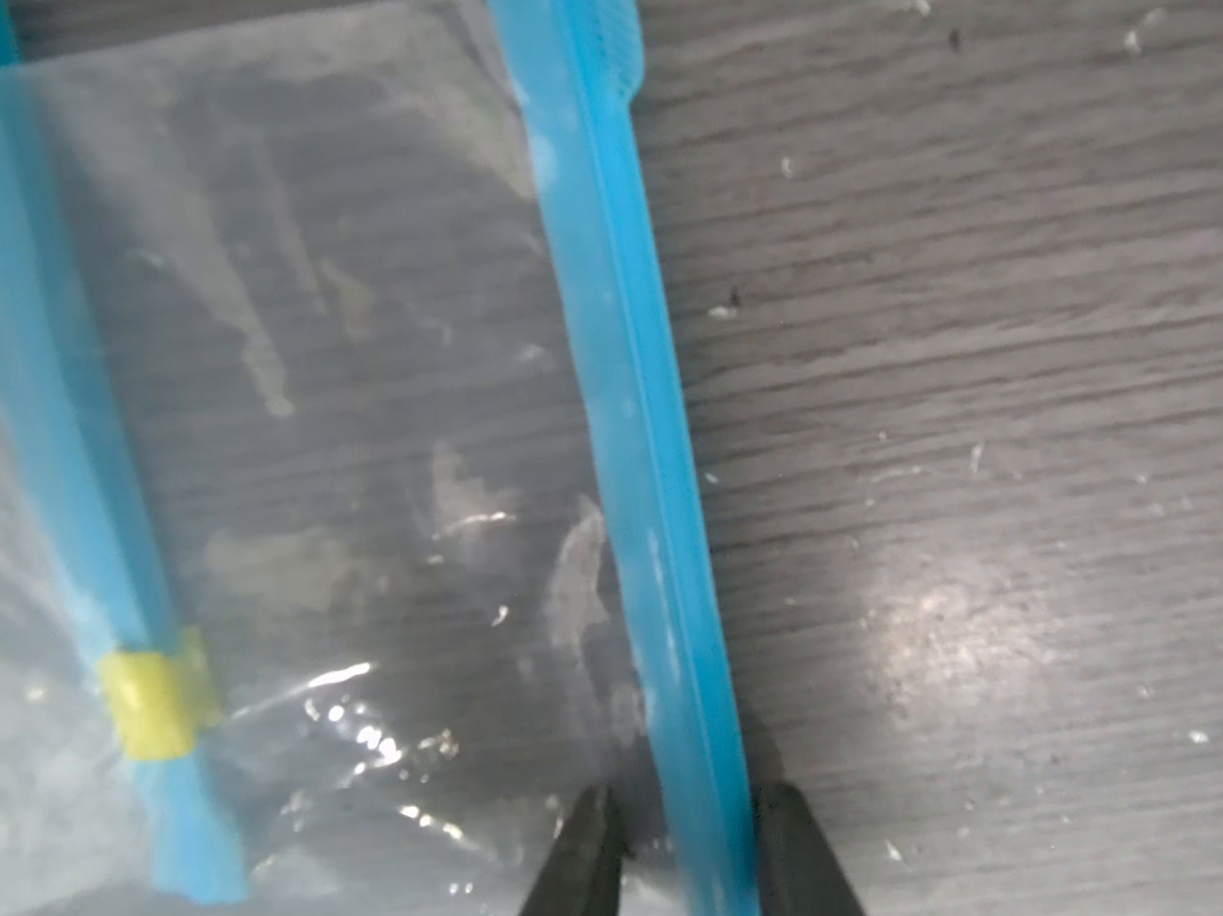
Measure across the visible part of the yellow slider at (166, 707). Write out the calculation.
Actual size ≈ 1.4 cm
Edges: (148, 652), (182, 756)
Apparent size = sqrt((182 - 148)^2 + (756 - 652)^2) = 109 px
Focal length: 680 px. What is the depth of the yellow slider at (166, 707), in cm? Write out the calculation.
Distance = focal length * actual size / apparent size = 680 * 1.4 / 109 = 8.7 cm
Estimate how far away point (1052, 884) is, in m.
0.095
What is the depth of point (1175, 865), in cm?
9.4
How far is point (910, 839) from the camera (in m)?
0.093
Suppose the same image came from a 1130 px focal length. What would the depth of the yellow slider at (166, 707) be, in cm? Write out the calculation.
Distance = focal length * actual size / apparent size = 1130 * 1.4 / 109 = 14.5 cm
